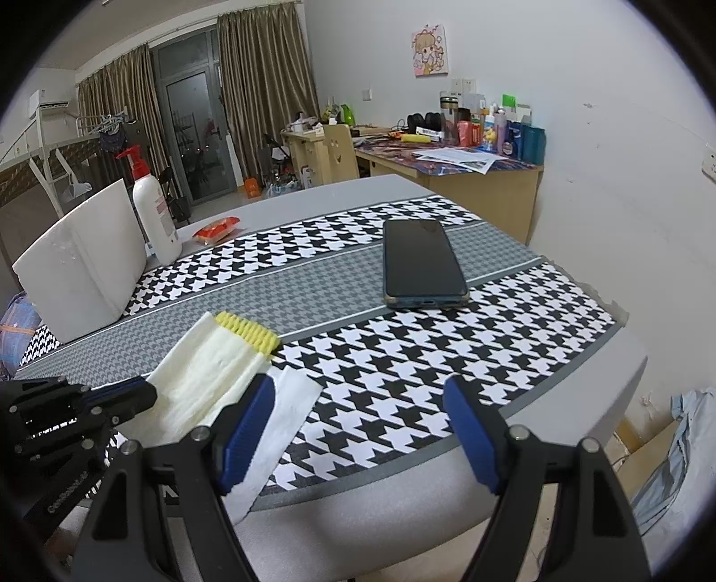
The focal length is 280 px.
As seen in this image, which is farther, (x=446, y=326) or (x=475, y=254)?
(x=475, y=254)

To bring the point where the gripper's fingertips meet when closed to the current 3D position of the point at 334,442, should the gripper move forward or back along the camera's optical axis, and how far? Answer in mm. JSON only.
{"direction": "forward", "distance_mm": 22}

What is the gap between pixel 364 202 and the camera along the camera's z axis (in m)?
0.442

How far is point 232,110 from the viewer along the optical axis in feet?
8.519

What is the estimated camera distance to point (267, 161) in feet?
9.376

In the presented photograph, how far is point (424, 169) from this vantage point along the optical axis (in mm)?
611

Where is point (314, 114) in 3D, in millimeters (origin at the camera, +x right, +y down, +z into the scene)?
(-589, -2544, 2988)

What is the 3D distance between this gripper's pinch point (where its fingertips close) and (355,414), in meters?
0.050

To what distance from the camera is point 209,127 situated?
107.14 inches

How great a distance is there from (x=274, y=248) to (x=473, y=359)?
0.276 metres

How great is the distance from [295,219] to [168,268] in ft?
0.718

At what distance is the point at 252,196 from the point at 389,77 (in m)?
2.240

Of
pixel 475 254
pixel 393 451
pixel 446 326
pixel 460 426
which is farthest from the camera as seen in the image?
pixel 475 254

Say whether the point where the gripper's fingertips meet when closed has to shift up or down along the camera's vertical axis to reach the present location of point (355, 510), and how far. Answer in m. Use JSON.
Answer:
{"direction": "down", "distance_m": 0.075}

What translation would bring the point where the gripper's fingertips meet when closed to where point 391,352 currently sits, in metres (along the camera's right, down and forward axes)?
(0.023, -0.002, 0.073)

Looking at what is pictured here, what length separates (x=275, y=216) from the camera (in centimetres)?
43.2

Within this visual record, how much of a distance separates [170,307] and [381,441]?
0.277 meters

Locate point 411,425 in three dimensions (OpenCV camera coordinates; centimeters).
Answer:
(3.3, 7.4, 15.6)

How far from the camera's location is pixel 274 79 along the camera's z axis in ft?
8.294

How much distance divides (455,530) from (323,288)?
231 mm

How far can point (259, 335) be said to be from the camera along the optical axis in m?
0.208

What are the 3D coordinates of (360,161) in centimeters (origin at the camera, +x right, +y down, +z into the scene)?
(0.9, -56.8, 98.2)

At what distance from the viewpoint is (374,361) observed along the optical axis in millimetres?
197

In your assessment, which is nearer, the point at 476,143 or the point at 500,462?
the point at 500,462

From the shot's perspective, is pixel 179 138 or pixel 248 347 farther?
pixel 179 138

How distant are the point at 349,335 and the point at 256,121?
147.92 inches

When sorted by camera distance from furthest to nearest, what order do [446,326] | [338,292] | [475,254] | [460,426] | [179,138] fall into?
[179,138] > [475,254] > [338,292] > [446,326] > [460,426]
